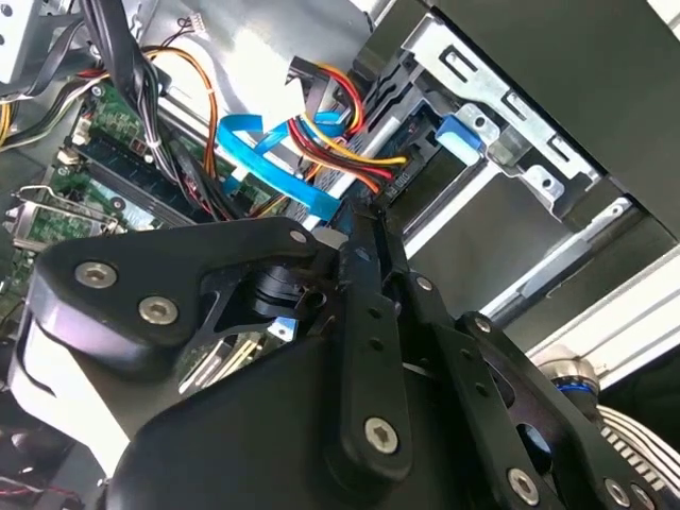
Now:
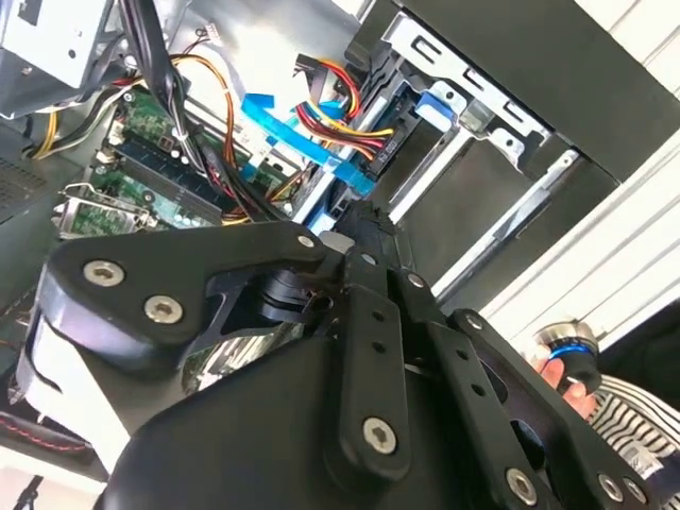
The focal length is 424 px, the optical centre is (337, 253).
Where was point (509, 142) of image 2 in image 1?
[546, 183]
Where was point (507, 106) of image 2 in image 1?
[552, 141]
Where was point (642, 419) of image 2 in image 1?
[631, 451]
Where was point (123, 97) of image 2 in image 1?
[91, 90]
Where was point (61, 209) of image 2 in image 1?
[14, 214]
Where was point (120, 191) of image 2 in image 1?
[86, 196]
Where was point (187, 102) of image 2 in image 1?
[165, 100]
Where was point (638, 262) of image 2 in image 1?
[648, 301]
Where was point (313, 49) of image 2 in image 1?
[313, 51]
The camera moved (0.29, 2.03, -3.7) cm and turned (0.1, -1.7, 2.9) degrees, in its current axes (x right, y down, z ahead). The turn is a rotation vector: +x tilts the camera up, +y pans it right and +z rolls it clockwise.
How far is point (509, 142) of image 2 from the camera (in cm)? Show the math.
Same point in image 1: (546, 183)
Lens distortion: small
Corrected for the turn = (546, 183) rotated by (-0.1, 1.7, -2.9) degrees = (558, 172)
Parallax in x = 558 - 509 = 49 px
Pixels from centre = 558 - 337 = 221 px
Depth = (focal length * move right - pixels from centre * move ahead) / parallax = (424 * 0.29 - 221 * (-3.7)) / 49 = (122.96 - (-817.7)) / 49 = 940.66 / 49 = 19.2 cm
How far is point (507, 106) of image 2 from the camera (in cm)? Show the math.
Same point in image 1: (552, 141)
Lens distortion: small
Corrected for the turn = (552, 141) rotated by (-0.1, 1.7, -2.9) degrees = (562, 129)
Parallax in x = 562 - 507 = 55 px
Pixels from centre = 562 - 337 = 225 px
Depth = (focal length * move right - pixels from centre * move ahead) / parallax = (424 * 0.29 - 225 * (-3.7)) / 55 = (122.96 - (-832.5)) / 55 = 955.46 / 55 = 17.4 cm
